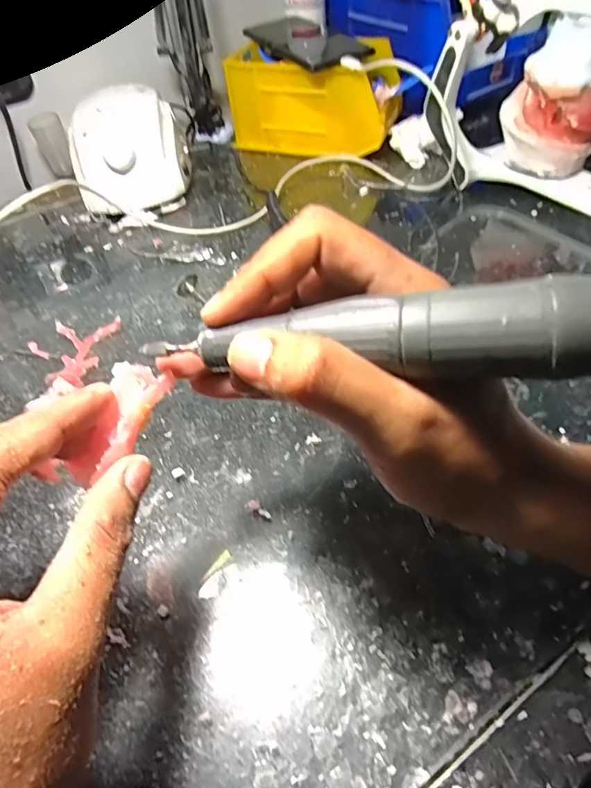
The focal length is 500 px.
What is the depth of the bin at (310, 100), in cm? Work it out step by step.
Opposite edges: (223, 67), (399, 115)
Actual size ~ 19.9 cm
Apparent size = sqrt((399 - 223)**2 + (115 - 67)**2) = 182 px
Distance from the camera = focal length * actual size / apparent size = 500 * 19.9 / 182 = 54.7 cm
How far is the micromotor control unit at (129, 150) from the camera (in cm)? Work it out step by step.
Opposite edges: (136, 84), (136, 213)
Actual size ~ 12.8 cm
Apparent size = 213 - 84 = 129 px
Distance from the camera = focal length * actual size / apparent size = 500 * 12.8 / 129 = 49.6 cm
